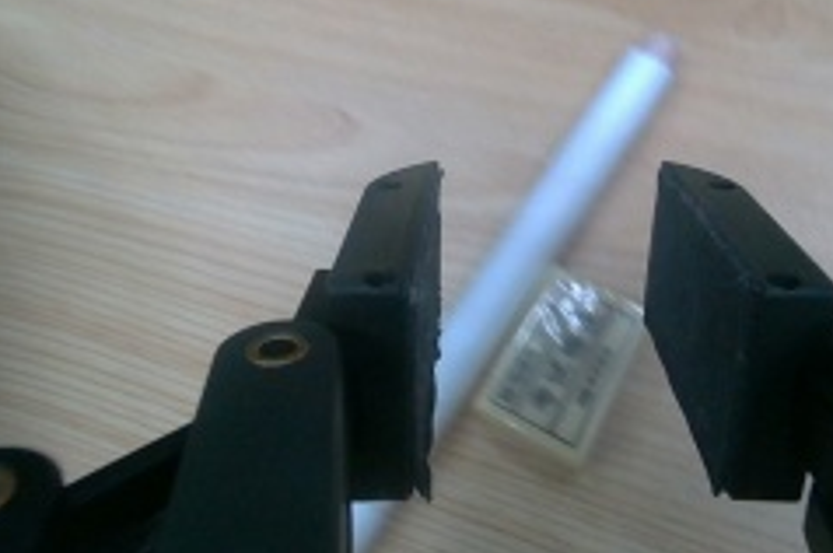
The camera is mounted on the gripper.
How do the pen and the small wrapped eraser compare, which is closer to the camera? The small wrapped eraser is closer.
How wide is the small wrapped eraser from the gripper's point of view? Close to 22 mm.
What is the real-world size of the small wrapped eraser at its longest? I'd put the small wrapped eraser at 31 mm.
